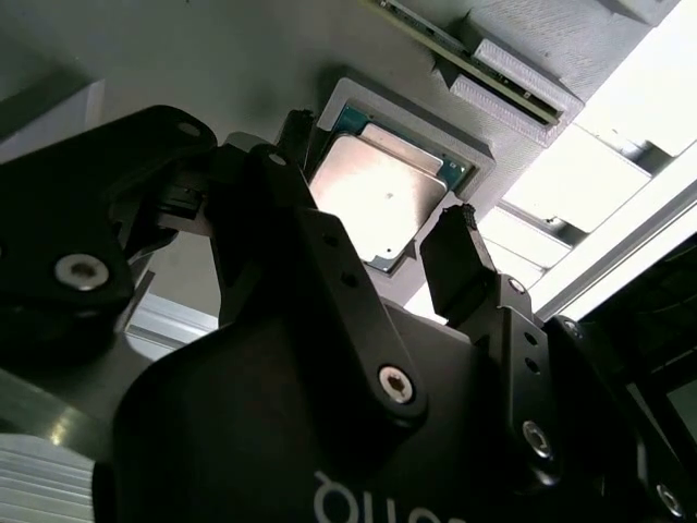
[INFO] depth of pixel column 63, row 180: 7 cm
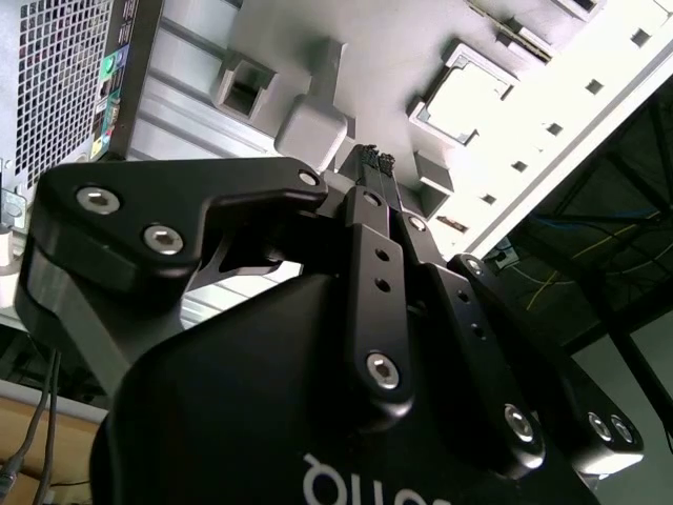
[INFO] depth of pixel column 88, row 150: 31 cm
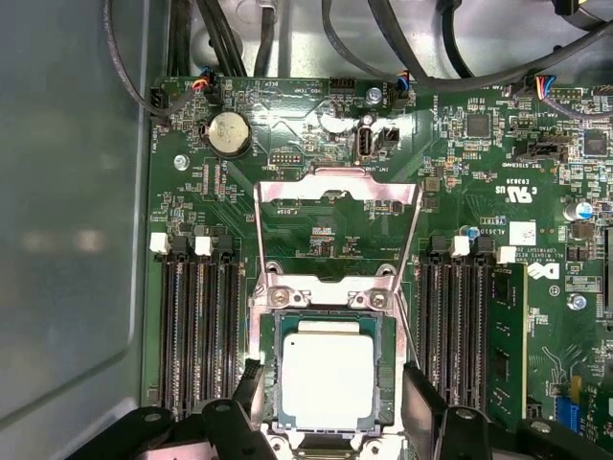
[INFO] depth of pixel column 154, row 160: 19 cm
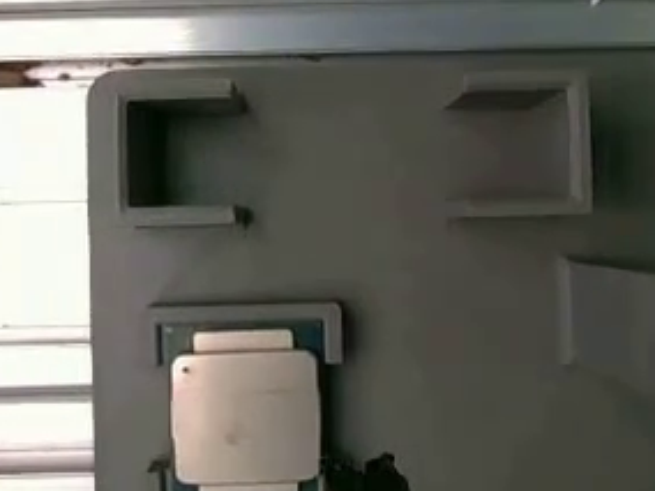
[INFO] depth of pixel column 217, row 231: 28 cm
